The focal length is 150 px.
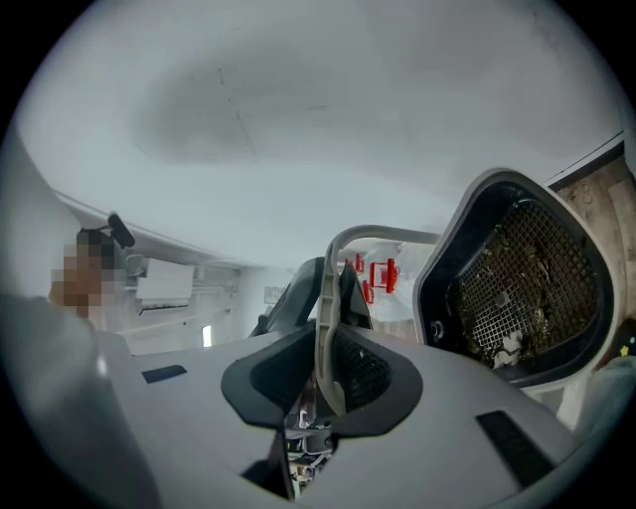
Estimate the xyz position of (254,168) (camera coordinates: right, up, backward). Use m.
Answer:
(-0.157, 0.196, -0.307)

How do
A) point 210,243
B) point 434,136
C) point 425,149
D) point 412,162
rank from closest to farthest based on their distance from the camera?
point 434,136, point 425,149, point 412,162, point 210,243

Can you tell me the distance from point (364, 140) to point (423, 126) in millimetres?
104

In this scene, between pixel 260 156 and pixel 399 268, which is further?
pixel 399 268

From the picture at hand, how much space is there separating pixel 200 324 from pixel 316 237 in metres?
2.94

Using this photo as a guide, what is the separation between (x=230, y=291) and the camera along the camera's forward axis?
3050mm

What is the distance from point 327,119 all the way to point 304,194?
0.24 meters

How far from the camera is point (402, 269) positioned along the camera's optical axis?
0.42m

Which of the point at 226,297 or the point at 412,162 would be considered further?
the point at 226,297

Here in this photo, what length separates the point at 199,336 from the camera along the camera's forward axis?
2123mm

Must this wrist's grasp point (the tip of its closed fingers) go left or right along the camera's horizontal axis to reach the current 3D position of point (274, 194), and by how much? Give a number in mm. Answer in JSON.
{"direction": "left", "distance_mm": 135}

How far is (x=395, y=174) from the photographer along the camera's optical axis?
1.002 feet

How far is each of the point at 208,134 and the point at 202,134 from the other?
13 millimetres

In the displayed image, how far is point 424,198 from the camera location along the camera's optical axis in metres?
0.38

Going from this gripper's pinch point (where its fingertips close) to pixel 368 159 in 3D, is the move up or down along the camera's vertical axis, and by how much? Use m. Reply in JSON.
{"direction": "up", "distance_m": 0.243}

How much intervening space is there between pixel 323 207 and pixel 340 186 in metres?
0.13

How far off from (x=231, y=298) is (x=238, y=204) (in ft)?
11.11

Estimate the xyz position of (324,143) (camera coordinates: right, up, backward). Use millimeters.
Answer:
(4, 200, -241)

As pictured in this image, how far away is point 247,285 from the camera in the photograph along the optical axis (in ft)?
10.99

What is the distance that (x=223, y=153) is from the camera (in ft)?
0.81

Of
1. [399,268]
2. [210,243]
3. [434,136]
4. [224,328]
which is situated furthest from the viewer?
[224,328]

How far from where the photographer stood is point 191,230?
0.76 m

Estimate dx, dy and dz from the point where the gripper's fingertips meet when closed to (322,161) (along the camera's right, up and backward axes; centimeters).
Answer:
(0.7, 24.5, -18.3)

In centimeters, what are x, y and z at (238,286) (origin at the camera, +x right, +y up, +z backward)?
(-205.9, -84.5, -334.3)

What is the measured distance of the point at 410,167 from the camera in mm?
273

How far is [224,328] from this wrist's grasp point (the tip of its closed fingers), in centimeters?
380.5

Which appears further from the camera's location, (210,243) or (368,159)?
(210,243)
